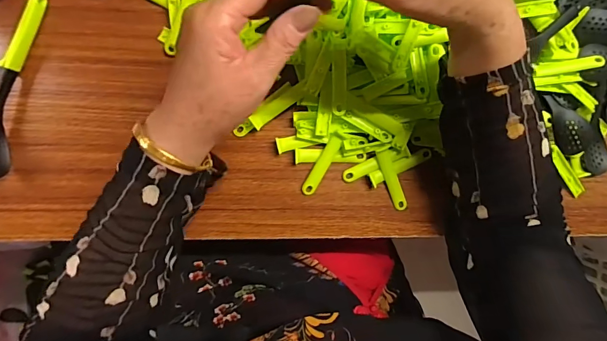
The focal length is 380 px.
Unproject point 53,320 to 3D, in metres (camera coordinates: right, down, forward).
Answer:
(-0.182, 0.110, 0.311)

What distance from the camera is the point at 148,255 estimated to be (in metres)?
0.316

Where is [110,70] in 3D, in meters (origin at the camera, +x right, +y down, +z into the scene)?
(-0.189, -0.101, 0.395)

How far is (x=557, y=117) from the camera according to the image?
1.278 feet

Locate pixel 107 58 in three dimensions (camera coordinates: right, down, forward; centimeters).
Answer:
(-19.2, -11.3, 39.4)

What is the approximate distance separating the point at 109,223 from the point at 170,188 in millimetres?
51

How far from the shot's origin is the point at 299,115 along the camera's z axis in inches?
15.30

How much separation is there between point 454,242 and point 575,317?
12.9cm

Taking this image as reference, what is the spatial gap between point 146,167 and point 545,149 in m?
0.310

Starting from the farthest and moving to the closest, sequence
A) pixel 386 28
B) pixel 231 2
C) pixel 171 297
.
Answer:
pixel 171 297, pixel 386 28, pixel 231 2

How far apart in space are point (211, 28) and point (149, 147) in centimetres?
9.6

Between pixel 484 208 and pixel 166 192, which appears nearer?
pixel 166 192

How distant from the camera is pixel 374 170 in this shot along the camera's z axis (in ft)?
1.321

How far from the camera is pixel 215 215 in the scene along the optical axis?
40.7cm

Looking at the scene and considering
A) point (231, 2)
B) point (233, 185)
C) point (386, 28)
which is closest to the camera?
point (231, 2)

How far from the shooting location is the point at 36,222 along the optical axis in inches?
15.74

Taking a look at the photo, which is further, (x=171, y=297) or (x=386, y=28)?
(x=171, y=297)

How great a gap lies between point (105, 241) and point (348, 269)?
11.46 inches

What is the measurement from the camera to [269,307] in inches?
17.18

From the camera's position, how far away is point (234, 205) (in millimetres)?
406

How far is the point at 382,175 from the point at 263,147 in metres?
0.130

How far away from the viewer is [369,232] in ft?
1.362

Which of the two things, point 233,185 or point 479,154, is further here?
point 233,185
